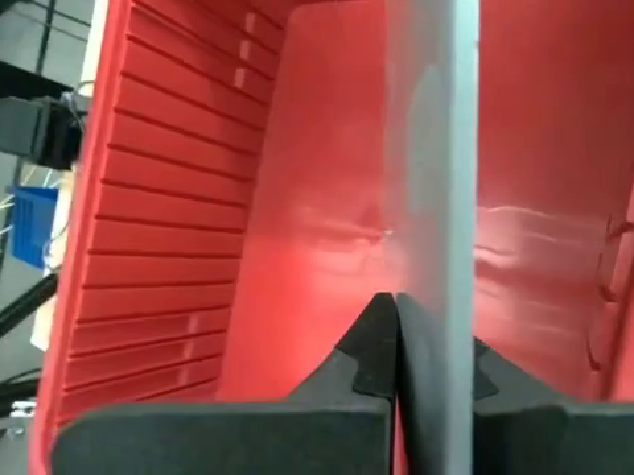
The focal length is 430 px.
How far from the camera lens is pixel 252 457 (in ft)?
0.123

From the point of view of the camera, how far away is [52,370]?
1.295 ft

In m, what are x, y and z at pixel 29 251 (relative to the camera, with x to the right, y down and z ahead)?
(-0.774, 0.037, 1.239)

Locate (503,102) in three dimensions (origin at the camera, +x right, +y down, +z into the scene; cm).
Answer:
(17.3, -12.5, 38.1)

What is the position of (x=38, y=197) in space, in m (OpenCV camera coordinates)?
(-0.744, -0.109, 1.227)

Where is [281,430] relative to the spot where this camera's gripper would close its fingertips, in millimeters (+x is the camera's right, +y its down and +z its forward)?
(-24, -2, -71)

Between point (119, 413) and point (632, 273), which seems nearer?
point (119, 413)

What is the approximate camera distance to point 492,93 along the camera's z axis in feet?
1.263

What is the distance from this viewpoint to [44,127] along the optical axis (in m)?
0.569

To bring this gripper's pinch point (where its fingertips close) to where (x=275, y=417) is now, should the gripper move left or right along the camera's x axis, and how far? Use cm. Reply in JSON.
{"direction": "left", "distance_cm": 2.5}

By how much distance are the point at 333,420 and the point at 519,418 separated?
21 mm

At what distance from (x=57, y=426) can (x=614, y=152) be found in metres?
0.534

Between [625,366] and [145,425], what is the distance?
198 millimetres

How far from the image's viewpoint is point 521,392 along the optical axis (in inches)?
2.27

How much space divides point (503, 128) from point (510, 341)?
19.4cm

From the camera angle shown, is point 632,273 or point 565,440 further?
point 632,273

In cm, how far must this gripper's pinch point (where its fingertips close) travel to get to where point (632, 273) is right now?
13.0

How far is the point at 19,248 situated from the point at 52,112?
2.852ft

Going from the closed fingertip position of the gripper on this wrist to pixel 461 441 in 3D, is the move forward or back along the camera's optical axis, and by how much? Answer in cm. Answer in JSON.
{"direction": "back", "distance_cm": 5.6}

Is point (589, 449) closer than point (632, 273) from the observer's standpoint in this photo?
Yes

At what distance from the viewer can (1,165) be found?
2477mm

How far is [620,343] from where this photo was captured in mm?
170

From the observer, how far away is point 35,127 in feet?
1.855

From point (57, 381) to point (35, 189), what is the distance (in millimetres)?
1063

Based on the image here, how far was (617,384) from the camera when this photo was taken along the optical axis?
0.169m
